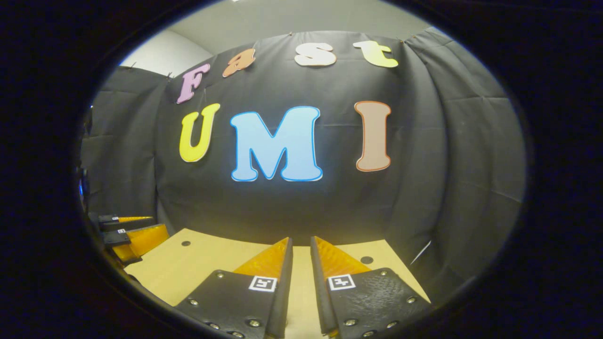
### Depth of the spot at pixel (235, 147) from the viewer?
578 millimeters

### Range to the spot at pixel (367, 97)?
504 millimeters

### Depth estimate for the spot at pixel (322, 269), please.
83 millimeters

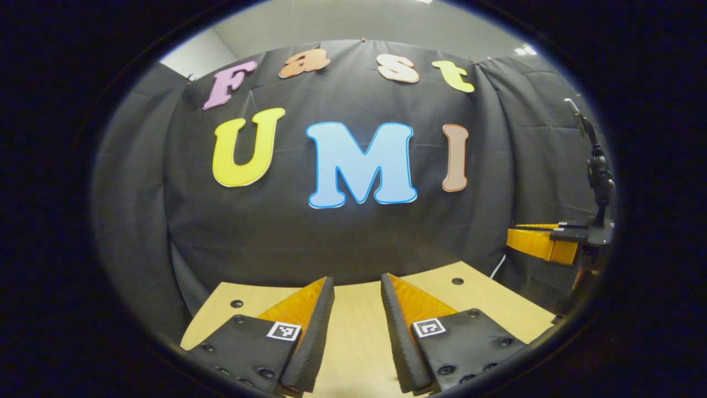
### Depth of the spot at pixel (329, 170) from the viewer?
562 millimeters

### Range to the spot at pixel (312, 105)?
529 millimeters

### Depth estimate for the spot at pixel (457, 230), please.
678 millimeters

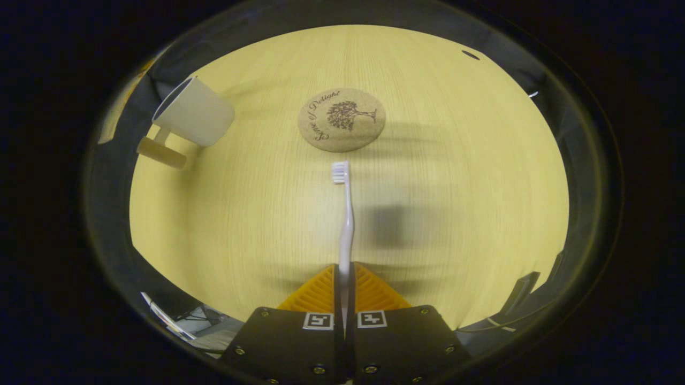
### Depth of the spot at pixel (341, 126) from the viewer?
160 millimeters

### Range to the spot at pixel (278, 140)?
170 millimeters

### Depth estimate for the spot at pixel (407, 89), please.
165 millimeters

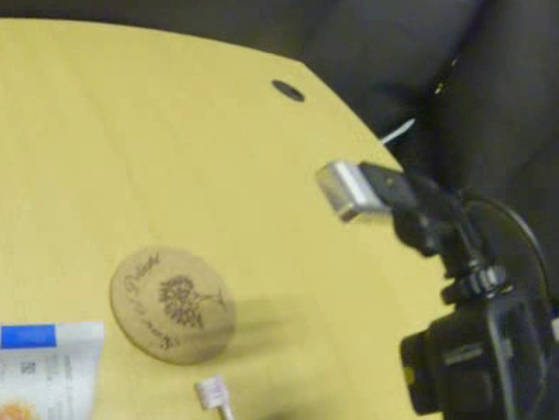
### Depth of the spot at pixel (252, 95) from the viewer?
611 millimeters

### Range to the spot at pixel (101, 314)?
264 millimeters

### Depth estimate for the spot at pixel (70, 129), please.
383 millimeters

